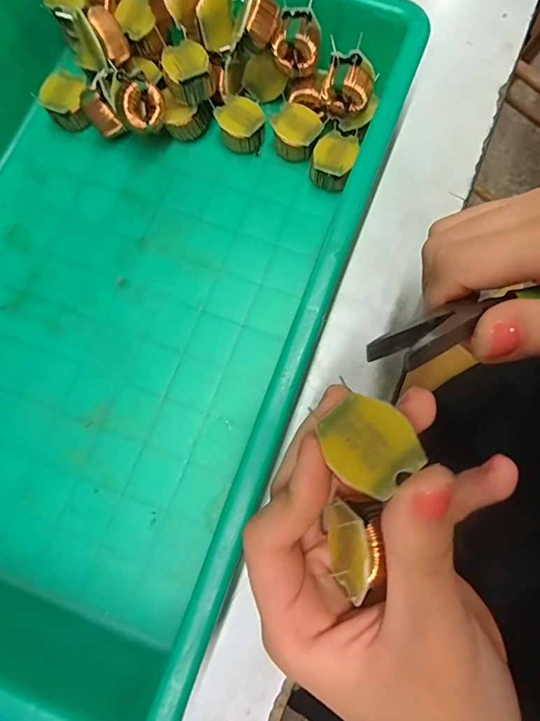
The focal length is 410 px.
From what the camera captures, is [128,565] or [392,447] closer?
[392,447]

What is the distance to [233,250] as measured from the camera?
0.825 feet

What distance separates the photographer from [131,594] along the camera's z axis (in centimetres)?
20.6

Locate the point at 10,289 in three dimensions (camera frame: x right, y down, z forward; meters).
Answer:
(-0.157, -0.043, 0.247)

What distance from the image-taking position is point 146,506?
0.22 metres

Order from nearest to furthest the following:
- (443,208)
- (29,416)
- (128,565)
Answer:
(128,565), (29,416), (443,208)

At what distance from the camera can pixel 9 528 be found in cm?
21.7

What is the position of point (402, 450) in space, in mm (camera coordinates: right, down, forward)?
(38, 25, 116)

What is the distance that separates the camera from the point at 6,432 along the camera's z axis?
0.754ft

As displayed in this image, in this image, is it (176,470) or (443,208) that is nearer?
(176,470)

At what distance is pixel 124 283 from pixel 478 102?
10.45 inches

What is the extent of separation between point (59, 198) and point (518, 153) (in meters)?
1.27

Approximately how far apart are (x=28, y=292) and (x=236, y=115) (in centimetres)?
16.7

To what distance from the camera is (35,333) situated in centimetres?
24.1

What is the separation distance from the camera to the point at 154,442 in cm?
22.5

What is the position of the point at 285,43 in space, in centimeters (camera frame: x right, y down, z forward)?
(0.9, -17.7, 22.7)

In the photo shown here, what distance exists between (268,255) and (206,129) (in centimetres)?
9.5

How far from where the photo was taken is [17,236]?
0.827 ft

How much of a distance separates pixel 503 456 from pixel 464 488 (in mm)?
15

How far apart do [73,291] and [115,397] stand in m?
0.07

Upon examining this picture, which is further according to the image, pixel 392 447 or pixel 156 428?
pixel 156 428

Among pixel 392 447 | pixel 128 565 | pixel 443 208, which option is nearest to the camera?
pixel 392 447

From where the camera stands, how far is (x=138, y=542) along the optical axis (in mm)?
213
